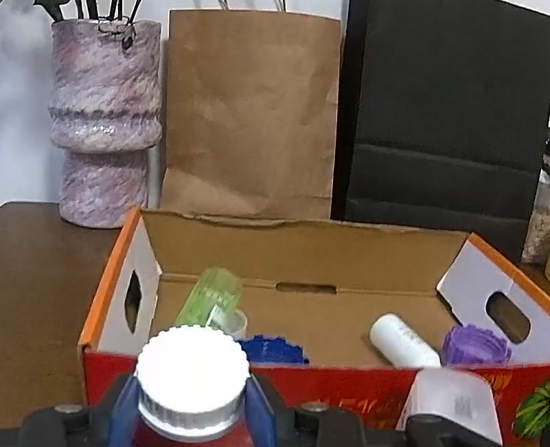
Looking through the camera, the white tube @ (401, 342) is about 36 cm away.
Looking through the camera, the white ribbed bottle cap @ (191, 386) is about 13 cm away.
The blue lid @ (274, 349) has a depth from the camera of 34 cm.
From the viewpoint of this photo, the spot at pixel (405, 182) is 58 cm away.
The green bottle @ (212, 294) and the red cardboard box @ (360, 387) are 12 cm apart.
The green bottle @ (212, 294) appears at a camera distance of 33 cm.
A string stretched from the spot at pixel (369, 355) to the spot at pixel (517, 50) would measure 41 cm.
